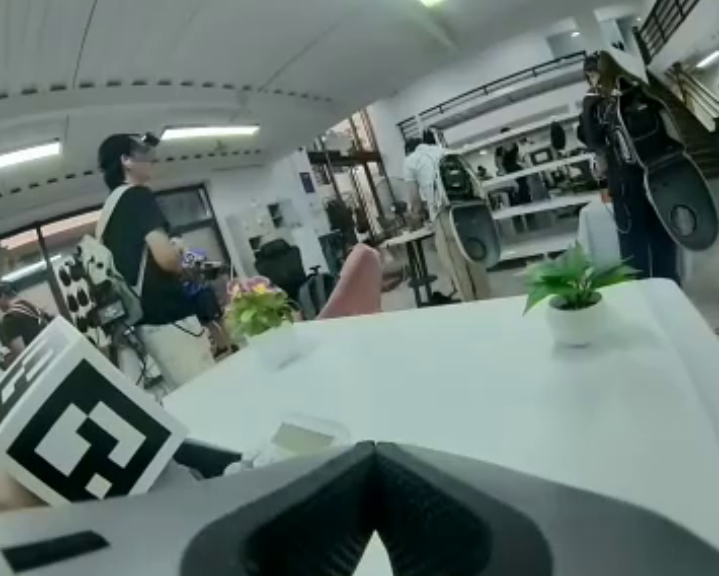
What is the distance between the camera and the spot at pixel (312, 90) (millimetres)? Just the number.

3699

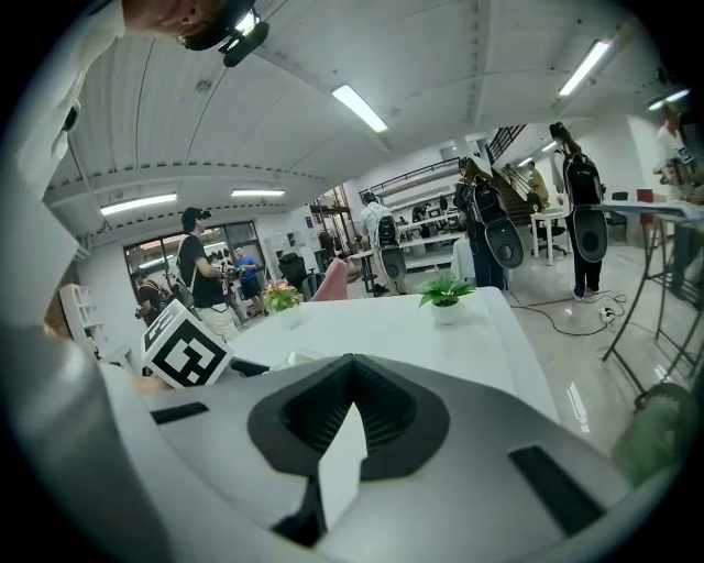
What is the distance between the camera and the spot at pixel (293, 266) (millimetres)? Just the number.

3214

